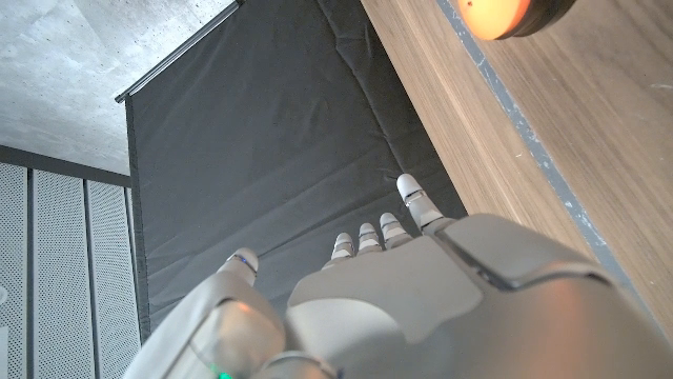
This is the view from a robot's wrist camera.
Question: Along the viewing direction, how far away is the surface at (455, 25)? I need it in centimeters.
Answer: 26.7 cm

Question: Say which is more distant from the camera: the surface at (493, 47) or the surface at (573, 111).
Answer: the surface at (493, 47)

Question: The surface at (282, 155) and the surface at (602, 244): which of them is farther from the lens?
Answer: the surface at (282, 155)

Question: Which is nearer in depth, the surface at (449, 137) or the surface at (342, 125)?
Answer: the surface at (449, 137)

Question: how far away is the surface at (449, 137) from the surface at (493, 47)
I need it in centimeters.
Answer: 19.0 cm

